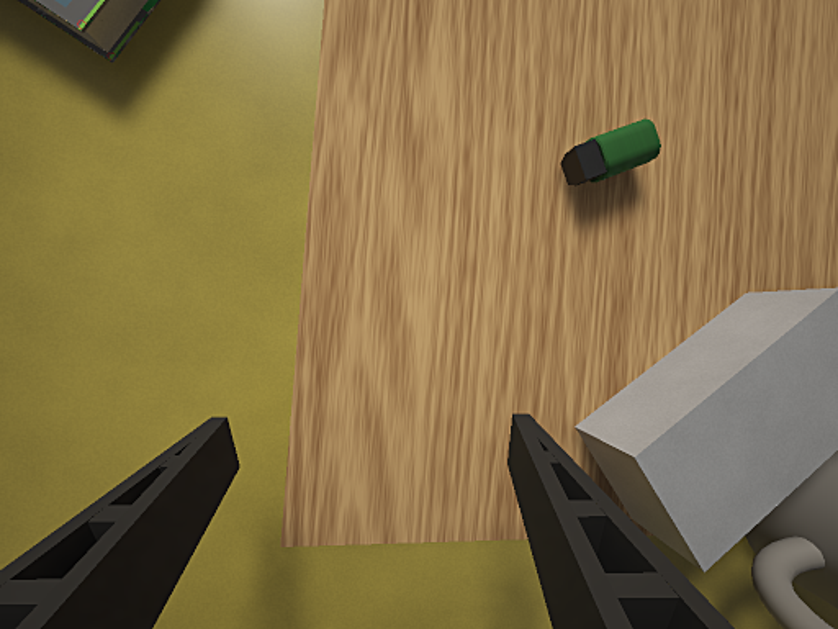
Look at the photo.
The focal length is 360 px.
**Question:** Operator question: how far should I jog the arm left/right and up/down to center on the plug at (611, 153)? Use cm.
**Answer:** right: 8.0, up: 7.0

**Question:** Which way to the block at (725, 421) from the tool tip, left or right?
**Answer:** right

**Question:** Which way and how far, horizontally and vertically, to line the fingers up with the surface at (701, 451)? Use cm.
**Answer:** right: 10.1, down: 1.8

**Question:** how far is the surface at (791, 321) off the gripper centerline, left or right? Use cm.
**Answer:** right: 13.8

**Question:** What is the remaining forward travel for the fingers to reach the plug at (611, 153)? Use cm. Just the number.
**Answer:** 6.5

**Question:** To center the surface at (229, 320) on the gripper's axis, what sideways and vertical motion is required? Use cm.
**Answer:** left: 5.0, up: 1.9

**Question:** Up or down in the image to point at the surface at (791, 321)?
**Answer:** up

**Question:** How far ahead of the fingertips is the block at (725, 421), measured along the gripper's pointing direction? Use cm. Just the number.
**Answer:** 2.0

